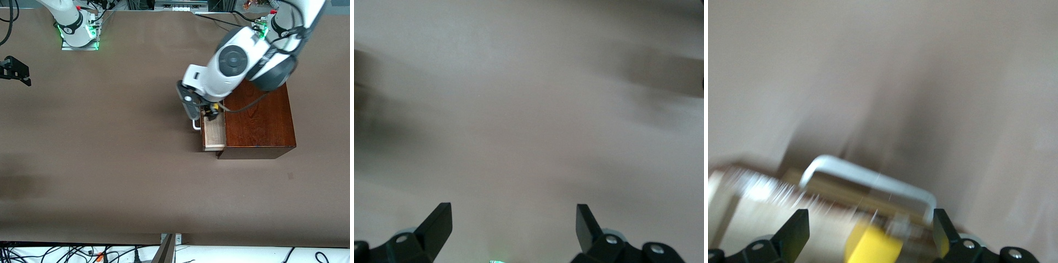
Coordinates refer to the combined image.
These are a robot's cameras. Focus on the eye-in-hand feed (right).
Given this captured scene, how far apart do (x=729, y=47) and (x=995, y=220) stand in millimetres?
616

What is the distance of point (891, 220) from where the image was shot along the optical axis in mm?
243

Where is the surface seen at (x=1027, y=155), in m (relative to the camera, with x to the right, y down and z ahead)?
(0.321, 0.048, 0.472)

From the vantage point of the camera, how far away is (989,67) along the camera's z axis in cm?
44.4

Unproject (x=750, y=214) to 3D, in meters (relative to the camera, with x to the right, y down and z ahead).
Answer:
(-0.174, 0.105, 0.273)

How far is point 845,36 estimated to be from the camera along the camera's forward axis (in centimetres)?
38.6

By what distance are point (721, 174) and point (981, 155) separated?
1.447 ft

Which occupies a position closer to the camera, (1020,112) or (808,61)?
(808,61)

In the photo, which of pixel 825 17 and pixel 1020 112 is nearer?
pixel 825 17

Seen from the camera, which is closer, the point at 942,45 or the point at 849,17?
the point at 849,17

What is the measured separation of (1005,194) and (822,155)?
40.1 centimetres

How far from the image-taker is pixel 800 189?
223 millimetres

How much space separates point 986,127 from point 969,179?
0.115 meters

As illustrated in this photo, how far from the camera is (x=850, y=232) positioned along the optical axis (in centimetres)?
26.8

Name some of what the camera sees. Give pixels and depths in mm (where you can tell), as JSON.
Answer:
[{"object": "block", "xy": [875, 247], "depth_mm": 237}, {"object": "handle", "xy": [872, 178]}]

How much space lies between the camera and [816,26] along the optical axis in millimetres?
376

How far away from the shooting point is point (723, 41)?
35.0 cm

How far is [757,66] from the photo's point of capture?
0.361m
